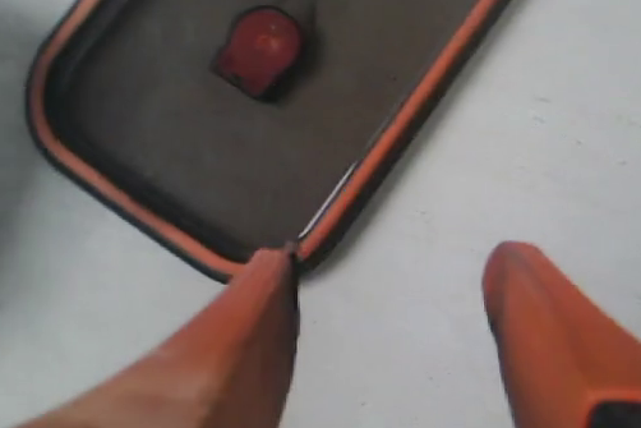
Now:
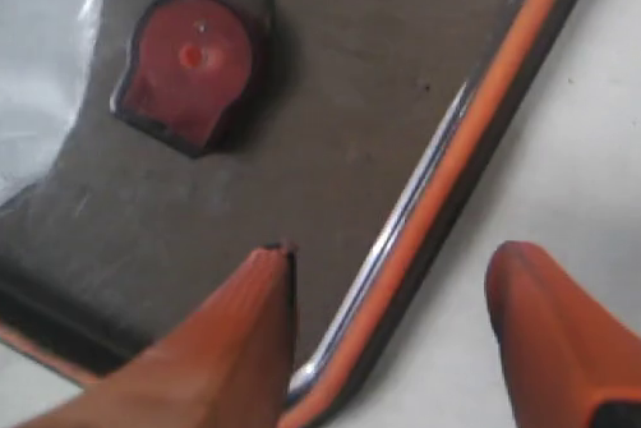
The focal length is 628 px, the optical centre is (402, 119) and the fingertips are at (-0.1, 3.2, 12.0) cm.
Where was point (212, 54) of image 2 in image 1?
[276, 43]
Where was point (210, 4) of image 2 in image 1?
[281, 15]
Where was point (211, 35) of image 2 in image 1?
[277, 32]
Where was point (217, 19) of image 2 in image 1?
[283, 24]
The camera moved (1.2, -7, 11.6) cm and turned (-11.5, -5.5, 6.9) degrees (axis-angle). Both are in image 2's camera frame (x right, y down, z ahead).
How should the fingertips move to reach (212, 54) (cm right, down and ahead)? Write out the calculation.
In image 1: (276, 43)
Lens distortion: small
Corrected for the turn = (276, 43) rotated by (11.5, 5.5, -6.9) degrees = (318, -75)
Parallax in y = -75 − 54 = -129 px
Pixels from centre = -75 − 119 = -194 px
Depth = (focal length × move down − pixels from centre × move ahead) ÷ parallax = (628 × (-7) − (-194) × 11.6) ÷ (-129) = (-4396 − (-2250.4)) ÷ (-129) = -2145.6 ÷ (-129) = 16.6 cm
Right of the camera = (x − centre x) × depth ÷ focal length = (212 − 402) × 16.6 ÷ 628 = -5.0 cm
Down from the camera = (y − centre y) × depth ÷ focal length = (54 − 119) × 16.6 ÷ 628 = -1.7 cm
Offset = (right, down, depth) − fingertips = (-5.0, -1.7, 16.6) − (-0.1, 3.2, 12.0) = (-4.9, -4.9, 4.6) cm
Between the fingers? no
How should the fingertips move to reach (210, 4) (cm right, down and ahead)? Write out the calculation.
In image 1: (281, 15)
Lens distortion: small
Corrected for the turn = (281, 15) rotated by (11.5, 5.5, -6.9) degrees = (318, -105)
Parallax in y = -105 − 4 = -109 px
Pixels from centre = -105 − 119 = -224 px
Depth = (focal length × move down − pixels from centre × move ahead) ÷ parallax = (628 × (-7) − (-224) × 11.6) ÷ (-109) = (-4396 − (-2598.4)) ÷ (-109) = -1797.6 ÷ (-109) = 16.5 cm
Right of the camera = (x − centre x) × depth ÷ focal length = (210 − 402) × 16.5 ÷ 628 = -5.0 cm
Down from the camera = (y − centre y) × depth ÷ focal length = (4 − 119) × 16.5 ÷ 628 = -3.0 cm
Offset = (right, down, depth) − fingertips = (-5.0, -3.0, 16.5) − (-0.1, 3.2, 12.0) = (-4.9, -6.2, 4.5) cm
Between the fingers? no
